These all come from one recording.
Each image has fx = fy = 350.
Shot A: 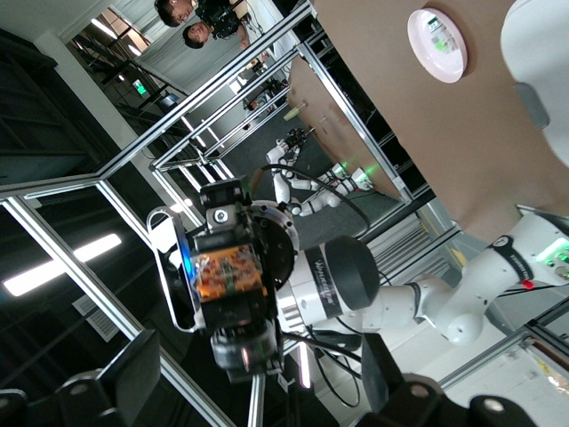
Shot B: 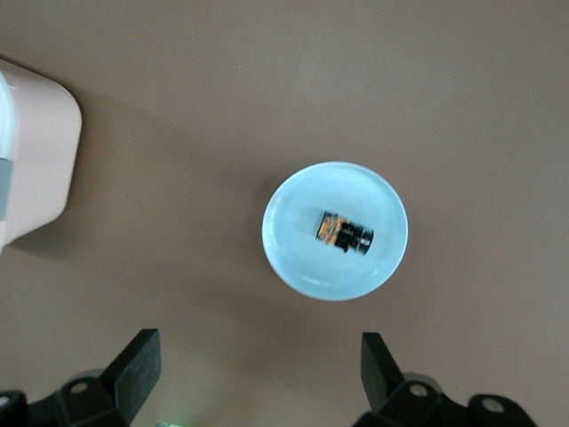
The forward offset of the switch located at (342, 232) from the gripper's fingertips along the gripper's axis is 26 centimeters.
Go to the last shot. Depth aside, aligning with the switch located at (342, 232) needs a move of 8 centimeters right and 1 centimeter up.
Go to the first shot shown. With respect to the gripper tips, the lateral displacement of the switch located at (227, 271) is 3 centimeters left.
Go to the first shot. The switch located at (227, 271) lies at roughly 24 centimeters from the camera.
